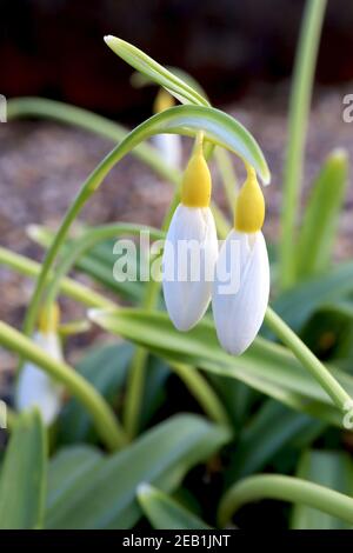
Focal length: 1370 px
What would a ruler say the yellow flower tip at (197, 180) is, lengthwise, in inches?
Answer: 0.4 inches
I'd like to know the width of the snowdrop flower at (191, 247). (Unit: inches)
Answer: 0.3 inches
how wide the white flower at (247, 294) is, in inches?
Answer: 0.4 inches
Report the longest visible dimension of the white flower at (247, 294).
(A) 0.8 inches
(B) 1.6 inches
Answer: (A)
